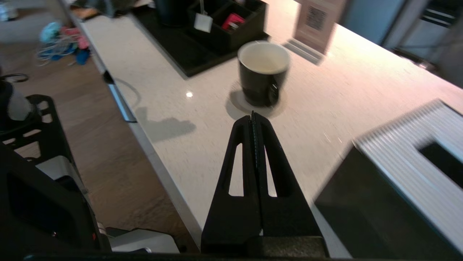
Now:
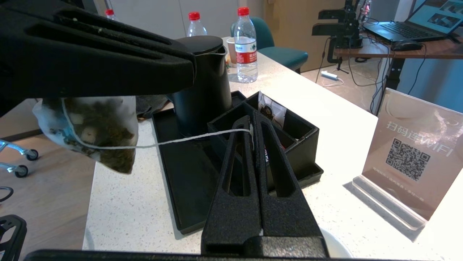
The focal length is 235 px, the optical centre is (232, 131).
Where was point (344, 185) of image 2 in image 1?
[282, 45]
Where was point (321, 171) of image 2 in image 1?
[268, 36]
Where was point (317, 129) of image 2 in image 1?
[267, 4]
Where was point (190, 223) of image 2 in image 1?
[191, 71]
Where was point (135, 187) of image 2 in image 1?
[140, 60]
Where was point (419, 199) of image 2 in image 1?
[321, 43]
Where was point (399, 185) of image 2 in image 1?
[312, 37]
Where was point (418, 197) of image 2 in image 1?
[321, 42]
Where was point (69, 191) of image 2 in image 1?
hidden
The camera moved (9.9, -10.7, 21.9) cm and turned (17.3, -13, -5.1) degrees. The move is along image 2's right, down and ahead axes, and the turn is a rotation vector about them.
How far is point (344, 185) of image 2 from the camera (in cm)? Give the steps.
Match in image 1: (282, 45)
Lens distortion: small
With the camera's turn undone = (282, 45) rotated by (-17.3, 13, 5.1) degrees = (342, 123)
Parallax in y = 123 − 185 = -62 px
Pixels from centre = 123 − 131 = -8 px
Depth = (focal length × move down − pixels from centre × move ahead) ÷ parallax = (235 × (-10.7) − (-8) × 21.9) ÷ (-62) = (-2514.5 − (-175.2)) ÷ (-62) = -2339.3 ÷ (-62) = 37.7 cm
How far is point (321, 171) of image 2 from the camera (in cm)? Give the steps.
Match in image 1: (268, 36)
Lens distortion: small
With the camera's turn undone = (268, 36) rotated by (-17.3, 13, 5.1) degrees = (326, 114)
Parallax in y = 114 − 171 = -57 px
Pixels from centre = 114 − 131 = -17 px
Depth = (focal length × move down − pixels from centre × move ahead) ÷ parallax = (235 × (-10.7) − (-17) × 21.9) ÷ (-57) = (-2514.5 − (-372.3)) ÷ (-57) = -2142.2 ÷ (-57) = 37.6 cm
